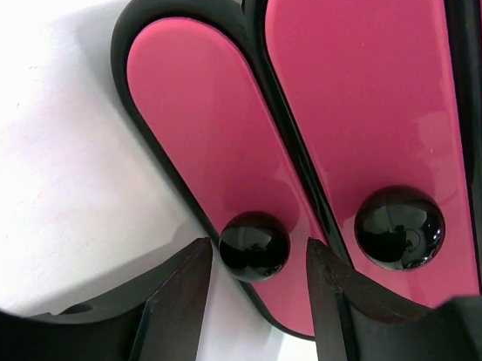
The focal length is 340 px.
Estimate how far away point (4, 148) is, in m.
0.094
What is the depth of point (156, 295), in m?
0.085
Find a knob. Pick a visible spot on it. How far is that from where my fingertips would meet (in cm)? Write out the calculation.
Where the fingertips would meet: at (255, 246), depth ~ 14.9 cm
Knob: at (400, 228), depth ~ 11.3 cm
Forward = object depth - fingertip depth = 11.3 - 14.9 = -3.6 cm
Right of the fingertips ~ 5.0 cm
Down from the fingertips ~ -1.0 cm
Straight-line distance = sqrt(forward**2 + right**2 + down**2) = sqrt((-3.6)**2 + 5.0**2 + (-1.0)**2) = 6.2 cm
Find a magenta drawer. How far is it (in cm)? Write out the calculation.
Pixel: (361, 63)
Edges: (311, 155), (459, 136)
Size in the image = sqrt((459 - 311)**2 + (155 - 136)**2) = 149 px
Real size ~ 4.7 cm
Depth = focal length * real size / size in the image = 340 * 4.7 / 149 = 10.7 cm
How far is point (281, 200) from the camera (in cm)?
14.2
